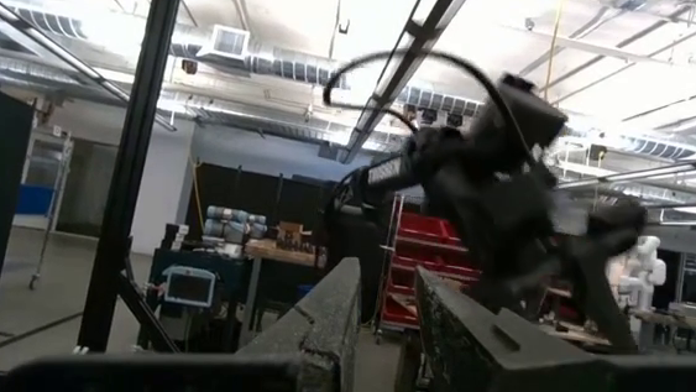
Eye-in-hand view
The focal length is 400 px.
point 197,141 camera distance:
4.93 meters.
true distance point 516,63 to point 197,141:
3.68 meters.
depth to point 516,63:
3.65 meters.
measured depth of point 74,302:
3.52 meters.
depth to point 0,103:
2.76 meters.
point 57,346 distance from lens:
2.68 meters.
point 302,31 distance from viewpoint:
3.65 meters.
